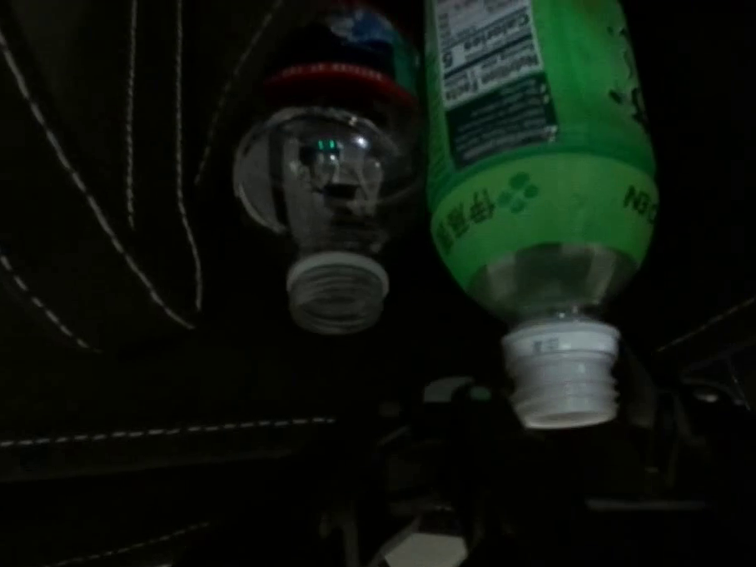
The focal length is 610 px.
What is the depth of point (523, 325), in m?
0.154
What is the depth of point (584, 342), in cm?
14.6
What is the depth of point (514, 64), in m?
0.151
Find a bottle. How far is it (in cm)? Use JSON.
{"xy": [543, 165], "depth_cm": 14.3}
